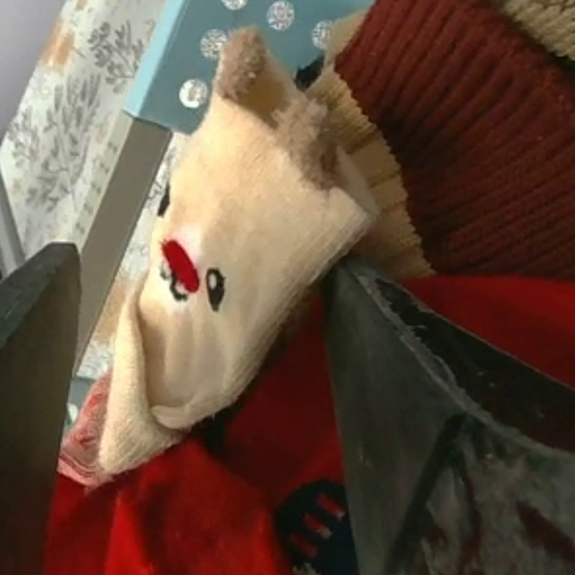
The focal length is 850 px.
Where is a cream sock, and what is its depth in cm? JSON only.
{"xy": [230, 215], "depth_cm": 15.5}
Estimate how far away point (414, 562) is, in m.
0.084
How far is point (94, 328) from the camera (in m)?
0.246
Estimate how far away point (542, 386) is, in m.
0.085
